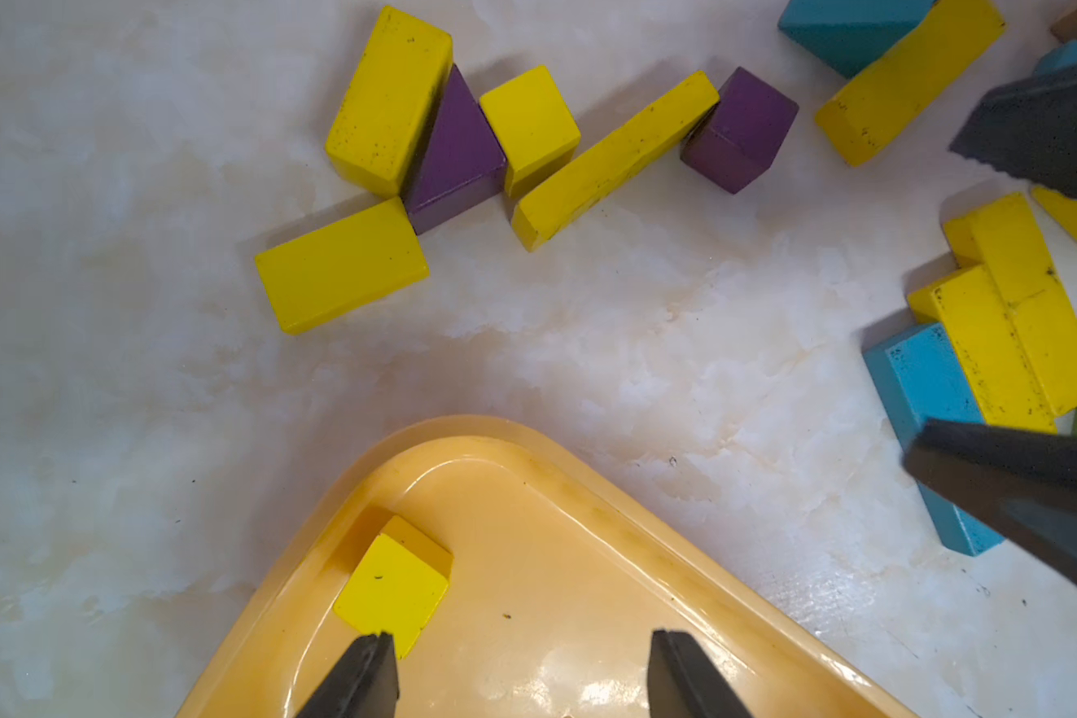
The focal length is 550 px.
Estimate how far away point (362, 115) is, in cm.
20.1
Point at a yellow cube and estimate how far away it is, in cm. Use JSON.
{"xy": [396, 591], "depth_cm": 18.7}
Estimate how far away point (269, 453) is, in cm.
21.7
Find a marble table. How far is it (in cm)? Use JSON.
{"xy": [67, 400], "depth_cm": 21.1}
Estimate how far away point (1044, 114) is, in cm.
11.6
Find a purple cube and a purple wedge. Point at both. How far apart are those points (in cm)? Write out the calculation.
Purple cube: at (741, 129), depth ≈ 21.5 cm
Purple wedge: at (457, 145), depth ≈ 20.4 cm
Offset across the image ≈ 11.1 cm
Depth offset = 21.5 - 20.4 = 1.1 cm
Distance = √(offset across the image² + depth offset²) = √(11.1² + 1.1²) = 11.2 cm
